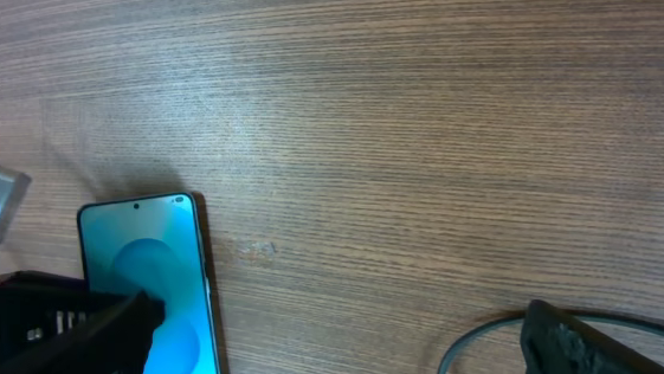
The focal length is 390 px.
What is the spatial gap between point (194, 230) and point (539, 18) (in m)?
0.224

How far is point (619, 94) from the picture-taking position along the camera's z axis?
0.177 metres

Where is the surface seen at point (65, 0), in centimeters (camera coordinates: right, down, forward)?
(-19.1, -13.4, 27.2)

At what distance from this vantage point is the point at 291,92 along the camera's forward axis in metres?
0.225

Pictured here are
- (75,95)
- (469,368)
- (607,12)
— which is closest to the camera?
(607,12)

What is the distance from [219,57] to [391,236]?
0.151 metres

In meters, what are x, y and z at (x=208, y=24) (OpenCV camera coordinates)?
(-0.077, -0.102, 0.239)

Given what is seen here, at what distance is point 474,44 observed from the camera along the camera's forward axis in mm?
194

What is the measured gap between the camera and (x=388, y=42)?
8.14 inches

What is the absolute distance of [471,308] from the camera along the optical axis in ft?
0.661

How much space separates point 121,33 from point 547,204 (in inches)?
11.16

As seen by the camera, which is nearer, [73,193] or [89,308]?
[89,308]

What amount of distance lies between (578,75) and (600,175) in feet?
0.163

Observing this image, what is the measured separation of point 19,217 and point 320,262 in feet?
0.795

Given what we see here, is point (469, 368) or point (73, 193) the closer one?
point (469, 368)

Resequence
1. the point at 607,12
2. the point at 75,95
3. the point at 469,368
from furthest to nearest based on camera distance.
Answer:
the point at 75,95, the point at 469,368, the point at 607,12

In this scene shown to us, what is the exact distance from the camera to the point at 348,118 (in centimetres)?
21.6

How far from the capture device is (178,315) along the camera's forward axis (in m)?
0.241

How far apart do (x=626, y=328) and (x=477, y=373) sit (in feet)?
0.243

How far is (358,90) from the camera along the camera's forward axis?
21.3 cm

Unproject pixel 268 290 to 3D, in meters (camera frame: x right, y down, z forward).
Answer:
(-0.039, 0.063, 0.236)

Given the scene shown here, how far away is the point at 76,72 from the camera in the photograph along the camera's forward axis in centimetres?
27.2
